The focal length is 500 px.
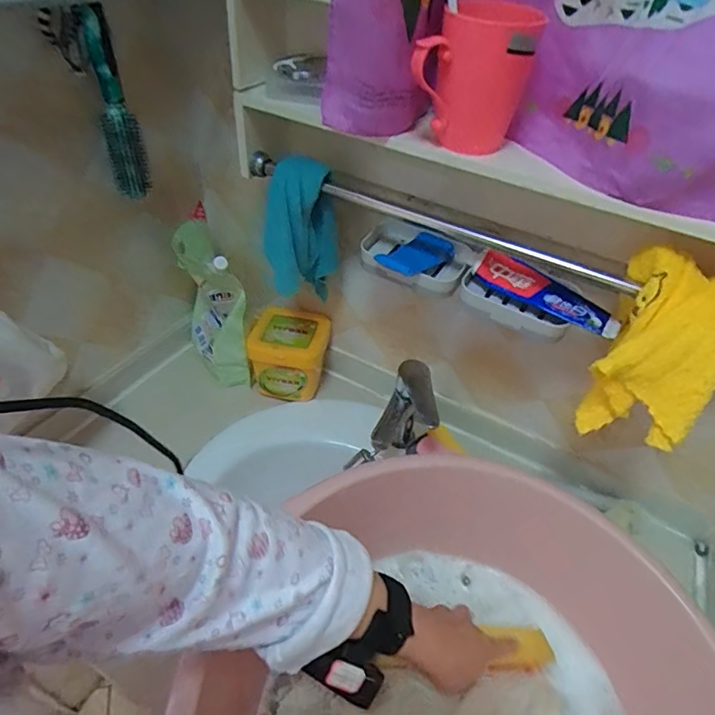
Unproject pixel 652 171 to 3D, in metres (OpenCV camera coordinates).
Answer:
(0.236, -0.149, 0.398)

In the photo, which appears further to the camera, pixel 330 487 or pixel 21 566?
pixel 330 487

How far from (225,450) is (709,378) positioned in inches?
24.24

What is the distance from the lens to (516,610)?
56.4 cm

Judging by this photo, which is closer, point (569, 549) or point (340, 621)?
point (340, 621)

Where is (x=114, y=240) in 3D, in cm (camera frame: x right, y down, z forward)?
(-34.5, -16.5, 70.6)

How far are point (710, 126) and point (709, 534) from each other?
1.906 feet

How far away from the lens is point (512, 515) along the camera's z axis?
0.564 metres

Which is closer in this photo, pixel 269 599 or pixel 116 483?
pixel 116 483

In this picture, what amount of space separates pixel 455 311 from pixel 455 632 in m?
0.401

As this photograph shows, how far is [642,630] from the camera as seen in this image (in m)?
0.511

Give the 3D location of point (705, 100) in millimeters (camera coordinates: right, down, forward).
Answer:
(252, -186, 361)

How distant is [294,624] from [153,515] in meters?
0.138

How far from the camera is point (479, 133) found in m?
0.463

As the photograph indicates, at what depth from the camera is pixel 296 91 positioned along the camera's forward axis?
539 mm

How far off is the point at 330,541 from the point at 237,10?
1.578 ft

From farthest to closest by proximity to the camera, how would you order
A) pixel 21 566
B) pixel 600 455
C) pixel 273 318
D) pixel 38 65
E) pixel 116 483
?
pixel 273 318, pixel 600 455, pixel 38 65, pixel 116 483, pixel 21 566

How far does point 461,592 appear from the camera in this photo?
1.938 feet

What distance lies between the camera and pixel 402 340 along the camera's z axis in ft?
2.604

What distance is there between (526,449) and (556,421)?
8.2cm

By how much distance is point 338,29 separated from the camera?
1.382 ft

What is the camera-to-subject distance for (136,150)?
0.585m

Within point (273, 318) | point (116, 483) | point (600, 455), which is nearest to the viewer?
point (116, 483)
